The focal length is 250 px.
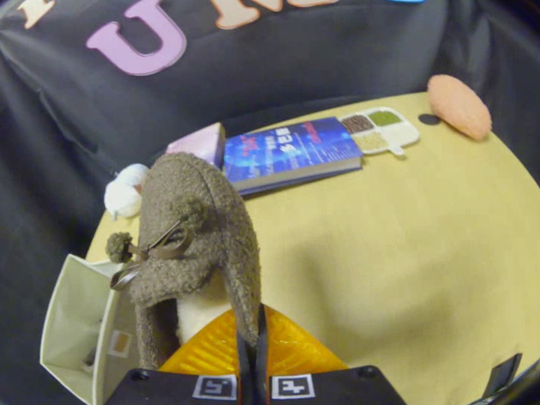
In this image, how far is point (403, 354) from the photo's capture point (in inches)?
8.74

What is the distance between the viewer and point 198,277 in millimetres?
111

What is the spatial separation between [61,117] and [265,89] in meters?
0.793

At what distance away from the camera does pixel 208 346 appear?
0.296 feet

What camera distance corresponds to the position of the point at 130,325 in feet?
0.759

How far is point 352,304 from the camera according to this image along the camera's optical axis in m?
0.297

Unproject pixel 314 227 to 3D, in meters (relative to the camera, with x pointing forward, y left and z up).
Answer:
(0.401, -0.074, -0.047)

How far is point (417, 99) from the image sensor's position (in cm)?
54.7

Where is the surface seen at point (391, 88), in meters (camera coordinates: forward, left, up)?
(0.617, -0.379, 0.407)

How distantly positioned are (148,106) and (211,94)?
22.6 centimetres

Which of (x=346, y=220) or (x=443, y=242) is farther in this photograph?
(x=346, y=220)

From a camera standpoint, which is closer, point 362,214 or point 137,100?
point 362,214

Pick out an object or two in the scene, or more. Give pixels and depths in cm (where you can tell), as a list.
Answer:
- fuzzy brown shoe (196, 238)
- open white box (80, 325): 28.8 cm
- counter (406, 253): 31.2 cm

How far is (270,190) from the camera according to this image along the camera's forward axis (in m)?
0.492

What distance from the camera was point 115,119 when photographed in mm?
716

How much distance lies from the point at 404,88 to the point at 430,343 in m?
0.757

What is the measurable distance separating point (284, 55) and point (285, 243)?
1.883ft

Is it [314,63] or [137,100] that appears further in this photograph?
[137,100]
